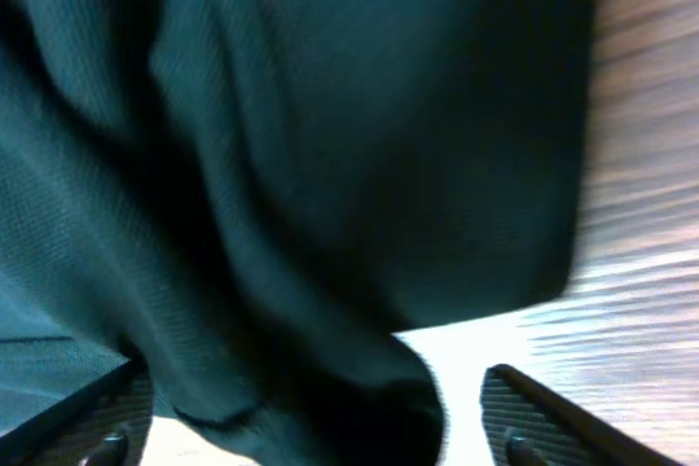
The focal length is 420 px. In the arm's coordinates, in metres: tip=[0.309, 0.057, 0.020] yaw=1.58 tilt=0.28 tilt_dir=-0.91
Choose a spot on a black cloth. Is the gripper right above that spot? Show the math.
Black cloth: pixel (295, 194)
Where the gripper would land: (324, 349)
Error right in the image ≈ -0.008 m
Error up in the image ≈ 0.039 m
Image right, in the arm's axes = (cos(yaw), sin(yaw)) = (cos(1.58), sin(1.58)) = (-0.009, 1.000)
Image up, in the arm's axes = (-sin(yaw), cos(yaw)) = (-1.000, -0.009)
Move = error right × image right + error up × image up = -0.008 × (-0.009, 1.000) + 0.039 × (-1.000, -0.009) = (-0.039, -0.008) m
Target = tip + move = (0.309, 0.057) + (-0.039, -0.008) = (0.270, 0.049) m
Length of the move = √((-0.039)² + (-0.008)²) = 0.040 m
Lined up (within 0.02 m)? 0.040 ≥ 0.02, so no
